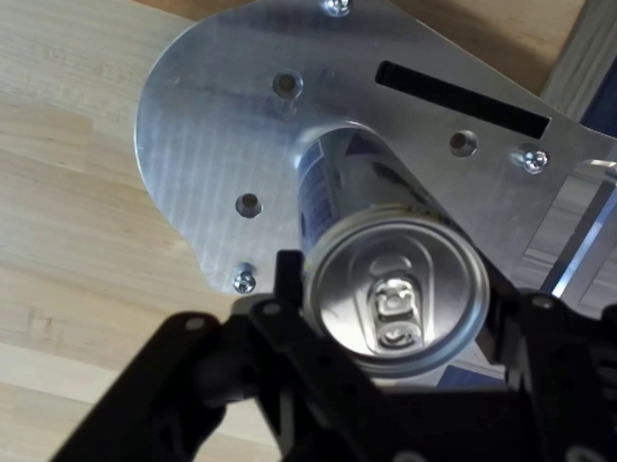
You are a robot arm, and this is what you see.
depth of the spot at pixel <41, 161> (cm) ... 28.2
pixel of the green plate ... not in the image
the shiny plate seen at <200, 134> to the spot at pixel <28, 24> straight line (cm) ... 10.7
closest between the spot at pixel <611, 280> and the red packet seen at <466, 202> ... no red packet in view
